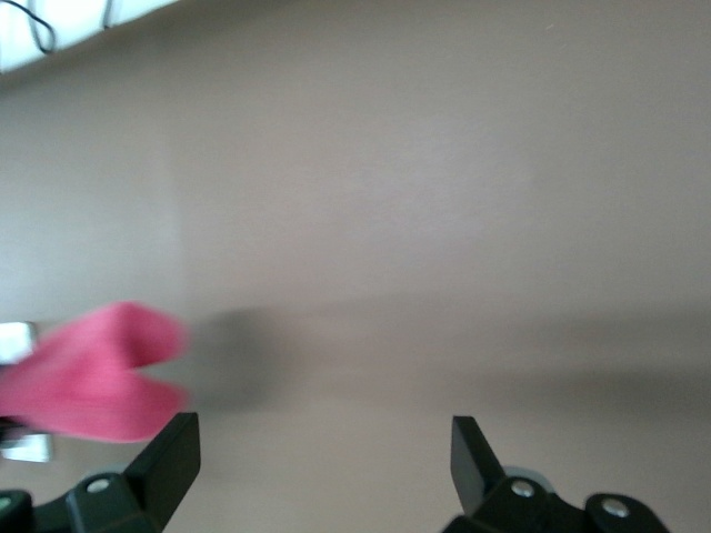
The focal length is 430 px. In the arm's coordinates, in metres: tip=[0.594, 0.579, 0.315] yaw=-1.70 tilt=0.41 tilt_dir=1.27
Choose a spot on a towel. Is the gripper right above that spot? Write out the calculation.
Towel: pixel (80, 388)
Going straight down, the gripper lands at: (462, 309)
Offset right in the picture ≈ -0.302 m
Offset up in the picture ≈ -0.054 m
Picture right, in the arm's axes = (cos(yaw), sin(yaw)) = (cos(-1.70), sin(-1.70)) = (-0.129, -0.992)
Picture up, in the arm's axes = (-sin(yaw), cos(yaw)) = (0.992, -0.129)
Move = offset right · picture right + offset up · picture up = -0.302 · (-0.129, -0.992) + (-0.054) · (0.992, -0.129) = (-0.015, 0.307) m
New position = tip + move = (0.594, 0.579) + (-0.015, 0.307) = (0.579, 0.886) m
Distance to move = √((-0.015)² + 0.307²) = 0.307 m
Lined up (within 0.02 m)? 0.307 ≥ 0.02, so no
